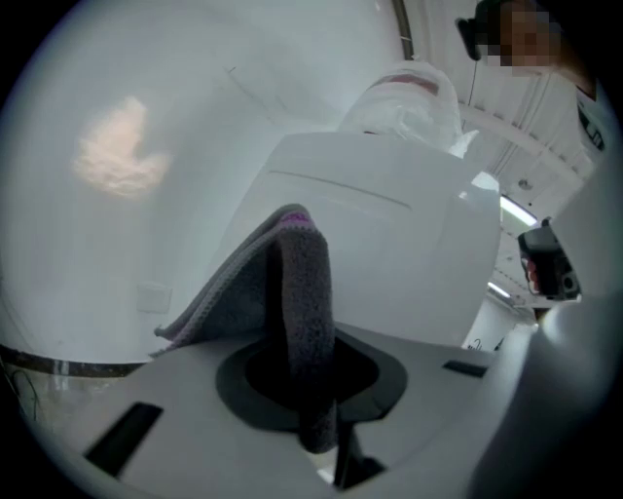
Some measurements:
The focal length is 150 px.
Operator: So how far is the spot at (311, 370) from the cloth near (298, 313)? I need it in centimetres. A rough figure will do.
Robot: 3
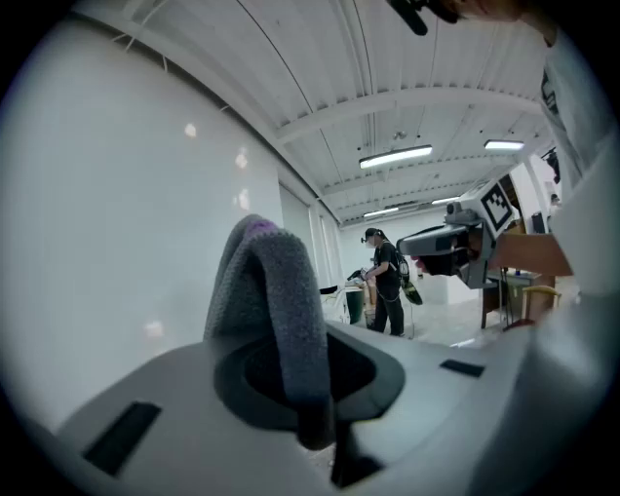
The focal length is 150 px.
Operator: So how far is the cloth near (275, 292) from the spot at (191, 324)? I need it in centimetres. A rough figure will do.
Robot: 87
